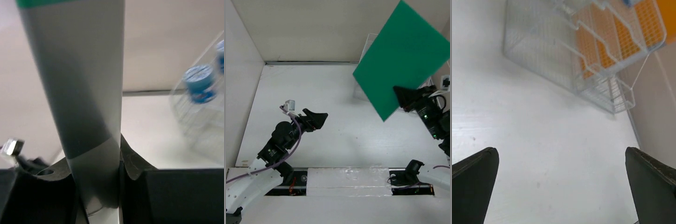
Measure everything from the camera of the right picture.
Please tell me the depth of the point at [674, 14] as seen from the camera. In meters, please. I'd say 0.543 meters.
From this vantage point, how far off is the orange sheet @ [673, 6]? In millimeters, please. Maybe 550 millimeters.
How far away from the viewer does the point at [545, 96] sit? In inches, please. I'd estimate 20.5 inches.
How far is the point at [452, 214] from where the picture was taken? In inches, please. It's roughly 3.6 inches from the lens.
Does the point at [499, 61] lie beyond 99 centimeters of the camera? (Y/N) N.
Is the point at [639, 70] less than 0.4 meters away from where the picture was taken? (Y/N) N.
